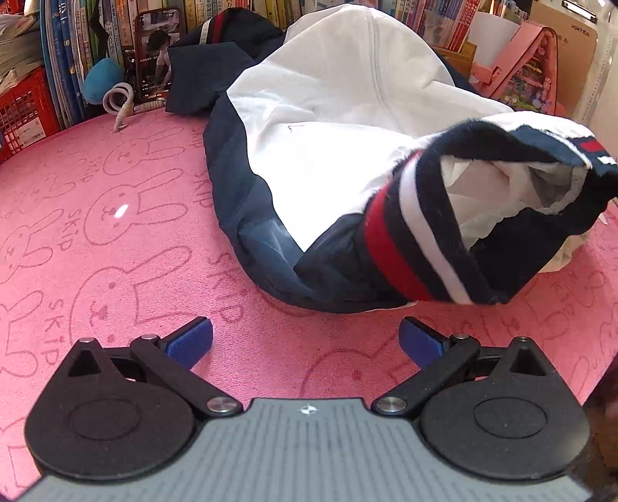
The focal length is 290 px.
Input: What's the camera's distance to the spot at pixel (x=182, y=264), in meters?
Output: ~0.190 meters
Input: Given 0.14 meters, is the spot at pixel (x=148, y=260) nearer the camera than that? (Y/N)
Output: N
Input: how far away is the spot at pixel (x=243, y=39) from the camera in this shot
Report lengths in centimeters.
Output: ~34.6 centimeters
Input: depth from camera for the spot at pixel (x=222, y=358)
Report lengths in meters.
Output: ~0.154 meters
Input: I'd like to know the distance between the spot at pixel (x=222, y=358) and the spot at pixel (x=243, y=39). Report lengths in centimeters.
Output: ~43.2 centimeters
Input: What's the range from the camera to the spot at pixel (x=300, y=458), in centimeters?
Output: ~4.4 centimeters
